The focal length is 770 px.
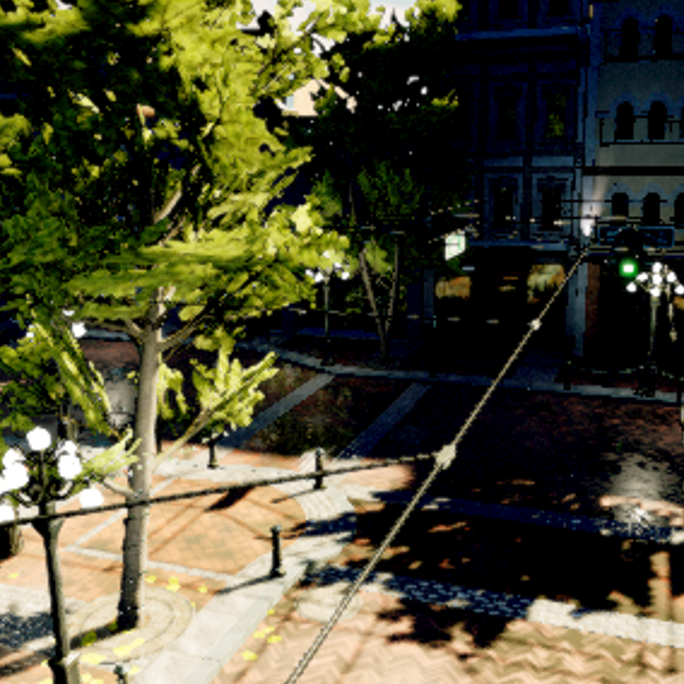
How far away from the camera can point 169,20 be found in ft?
24.5

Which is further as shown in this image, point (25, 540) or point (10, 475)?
point (25, 540)

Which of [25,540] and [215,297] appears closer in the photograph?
[215,297]

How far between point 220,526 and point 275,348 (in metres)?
13.5

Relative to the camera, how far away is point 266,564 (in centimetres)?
1298

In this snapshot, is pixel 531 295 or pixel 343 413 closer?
pixel 343 413

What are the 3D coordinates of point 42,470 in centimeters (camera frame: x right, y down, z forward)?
(-332, 143, 881)

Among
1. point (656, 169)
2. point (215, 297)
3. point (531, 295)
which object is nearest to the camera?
point (215, 297)

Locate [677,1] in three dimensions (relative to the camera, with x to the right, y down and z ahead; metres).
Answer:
(10.20, -10.31, 22.66)

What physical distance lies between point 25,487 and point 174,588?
410cm

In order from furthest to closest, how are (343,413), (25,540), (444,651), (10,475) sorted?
(343,413)
(25,540)
(444,651)
(10,475)

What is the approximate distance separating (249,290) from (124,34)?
3458 mm

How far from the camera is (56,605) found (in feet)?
30.1

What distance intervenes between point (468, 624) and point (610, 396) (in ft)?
38.4

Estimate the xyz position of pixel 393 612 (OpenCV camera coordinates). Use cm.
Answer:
(82, 411, 1173)

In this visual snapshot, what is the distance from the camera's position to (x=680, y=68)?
907 inches

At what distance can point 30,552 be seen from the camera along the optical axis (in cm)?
1370

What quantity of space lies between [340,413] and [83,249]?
1314 cm

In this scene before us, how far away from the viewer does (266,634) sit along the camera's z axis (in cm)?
1133

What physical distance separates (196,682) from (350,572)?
11.5ft

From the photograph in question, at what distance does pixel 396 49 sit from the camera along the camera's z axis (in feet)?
71.9

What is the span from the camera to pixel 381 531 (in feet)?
46.8

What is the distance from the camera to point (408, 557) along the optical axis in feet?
43.6
